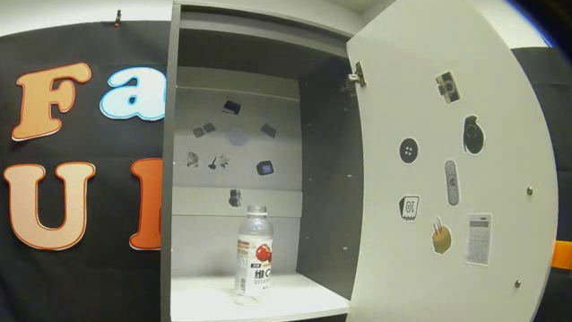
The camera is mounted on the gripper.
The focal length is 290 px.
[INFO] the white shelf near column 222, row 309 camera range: 0.41 metres
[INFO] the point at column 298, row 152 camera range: 0.80 metres
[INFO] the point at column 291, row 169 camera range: 0.78 metres
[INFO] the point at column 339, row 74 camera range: 0.64 metres
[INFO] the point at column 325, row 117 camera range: 0.70 metres
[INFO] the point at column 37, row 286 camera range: 0.55 metres
